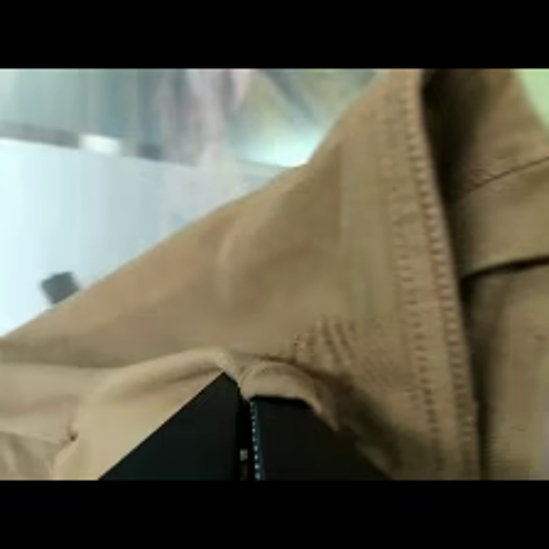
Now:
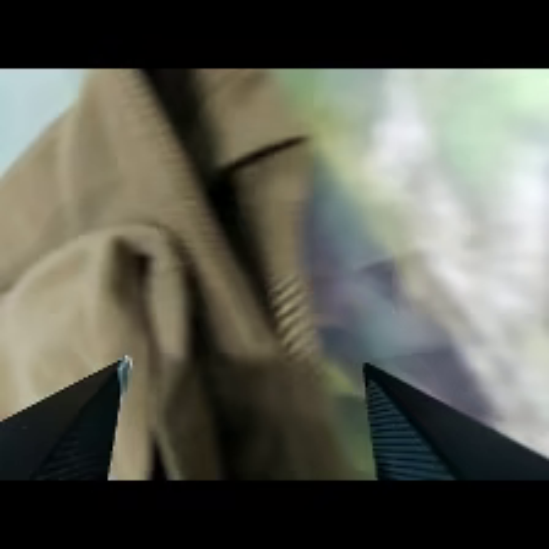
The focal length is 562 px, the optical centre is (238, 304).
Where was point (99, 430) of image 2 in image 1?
on the gripper
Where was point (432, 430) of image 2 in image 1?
on the gripper
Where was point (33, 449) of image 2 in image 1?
on the gripper
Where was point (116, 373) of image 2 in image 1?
on the gripper
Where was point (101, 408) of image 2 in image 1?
on the gripper
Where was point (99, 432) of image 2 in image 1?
on the gripper
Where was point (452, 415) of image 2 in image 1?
on the gripper
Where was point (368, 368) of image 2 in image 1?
on the gripper
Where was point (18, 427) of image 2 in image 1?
on the gripper
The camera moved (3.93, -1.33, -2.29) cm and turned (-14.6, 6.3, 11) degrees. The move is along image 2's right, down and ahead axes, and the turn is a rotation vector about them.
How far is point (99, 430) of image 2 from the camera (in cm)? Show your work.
Same point in image 1: it moves with the camera, so can't triangulate
Estimated depth ≈ 14.4 cm
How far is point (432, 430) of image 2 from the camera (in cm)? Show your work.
Same point in image 1: it moves with the camera, so can't triangulate
Estimated depth ≈ 12.3 cm
